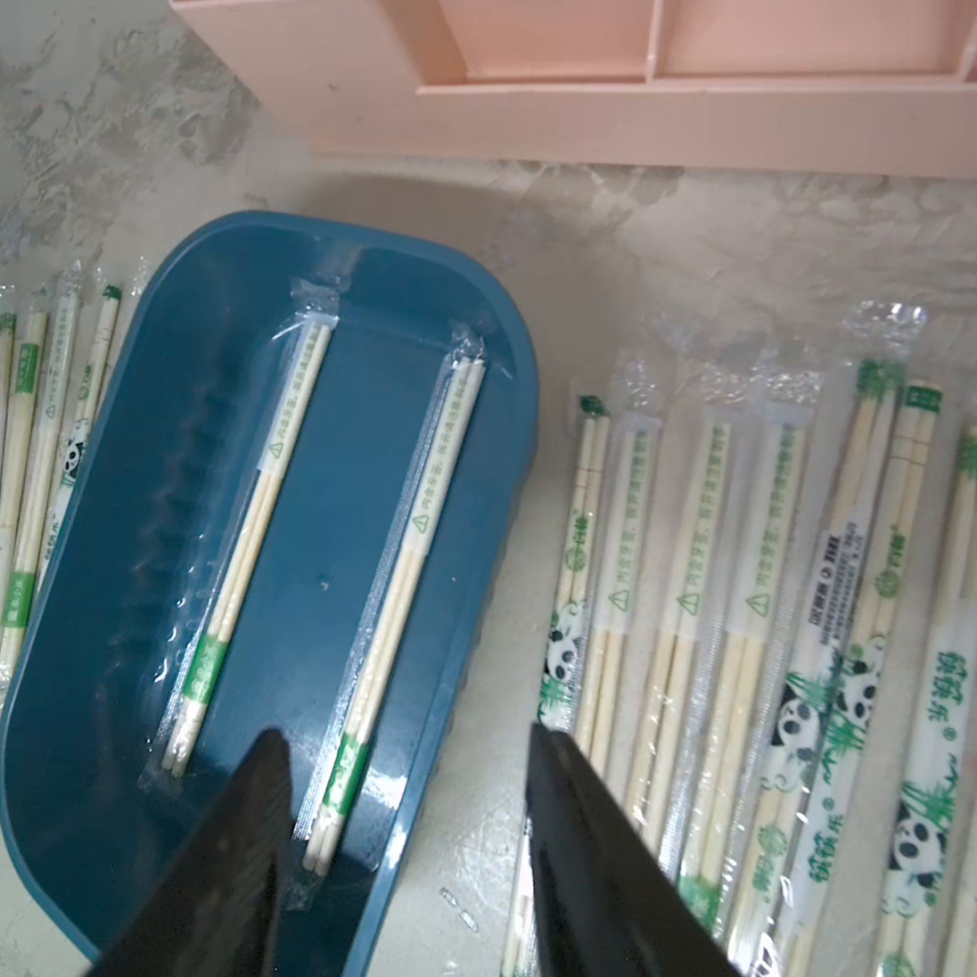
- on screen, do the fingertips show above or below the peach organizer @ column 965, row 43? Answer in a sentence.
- The fingertips appear below the peach organizer @ column 965, row 43 in the picture.
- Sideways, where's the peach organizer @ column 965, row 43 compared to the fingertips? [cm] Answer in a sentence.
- Centering the tool tip on the peach organizer calls for a sideways translation of 14.7 cm to the right.
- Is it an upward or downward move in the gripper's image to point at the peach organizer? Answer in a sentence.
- To point straight at the peach organizer, the robot's hand shifts in its camera picture up.
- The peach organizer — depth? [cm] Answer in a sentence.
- Measured from the camera, the peach organizer is 16.0 cm away.
